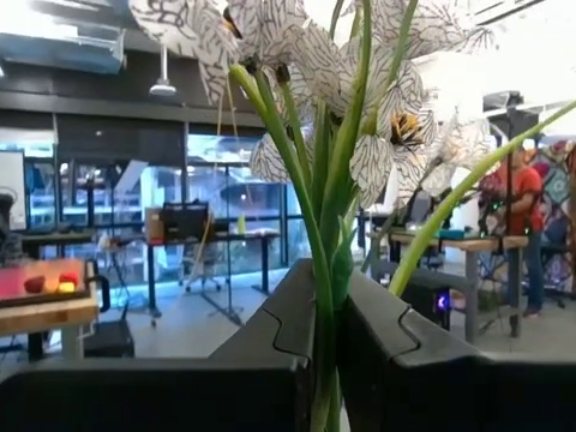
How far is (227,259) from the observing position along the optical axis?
4.647 metres

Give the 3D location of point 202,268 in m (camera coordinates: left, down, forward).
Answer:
(0.989, 0.601, 4.517)

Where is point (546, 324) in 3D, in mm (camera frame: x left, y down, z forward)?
(-2351, 987, 3493)

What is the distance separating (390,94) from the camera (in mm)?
96

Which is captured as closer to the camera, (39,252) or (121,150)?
(39,252)

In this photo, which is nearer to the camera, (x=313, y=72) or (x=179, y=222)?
(x=313, y=72)

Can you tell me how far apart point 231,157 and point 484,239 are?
117.37 inches

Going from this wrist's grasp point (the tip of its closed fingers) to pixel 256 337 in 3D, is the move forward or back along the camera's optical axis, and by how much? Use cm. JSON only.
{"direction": "back", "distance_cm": 4.6}

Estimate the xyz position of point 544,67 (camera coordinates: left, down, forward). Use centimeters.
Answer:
(-296.9, -171.6, 441.7)

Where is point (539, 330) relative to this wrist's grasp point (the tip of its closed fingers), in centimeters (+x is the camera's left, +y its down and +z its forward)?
(-218.8, 98.5, 325.5)

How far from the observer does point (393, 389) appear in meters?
0.061

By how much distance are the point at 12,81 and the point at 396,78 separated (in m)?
4.671

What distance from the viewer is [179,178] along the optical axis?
4498mm

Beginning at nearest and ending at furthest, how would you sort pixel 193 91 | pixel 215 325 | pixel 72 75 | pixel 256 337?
pixel 256 337, pixel 215 325, pixel 72 75, pixel 193 91

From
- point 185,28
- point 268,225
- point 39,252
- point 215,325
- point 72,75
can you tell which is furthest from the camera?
point 268,225

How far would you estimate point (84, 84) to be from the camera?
401.8cm

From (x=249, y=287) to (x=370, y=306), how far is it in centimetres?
484.0

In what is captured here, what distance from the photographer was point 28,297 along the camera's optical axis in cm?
142.7

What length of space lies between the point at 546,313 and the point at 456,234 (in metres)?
1.453

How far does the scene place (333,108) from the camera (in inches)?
3.73

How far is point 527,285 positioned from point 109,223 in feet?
13.703

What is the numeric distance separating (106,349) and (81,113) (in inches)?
117.86

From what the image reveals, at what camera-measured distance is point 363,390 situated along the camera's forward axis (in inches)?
2.96

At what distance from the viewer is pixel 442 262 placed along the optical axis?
11.421 ft

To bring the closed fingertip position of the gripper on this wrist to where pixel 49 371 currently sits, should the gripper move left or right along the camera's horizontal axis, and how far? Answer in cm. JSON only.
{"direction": "left", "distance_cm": 3.2}

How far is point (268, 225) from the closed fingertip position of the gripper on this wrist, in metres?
4.870

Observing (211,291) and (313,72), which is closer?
(313,72)
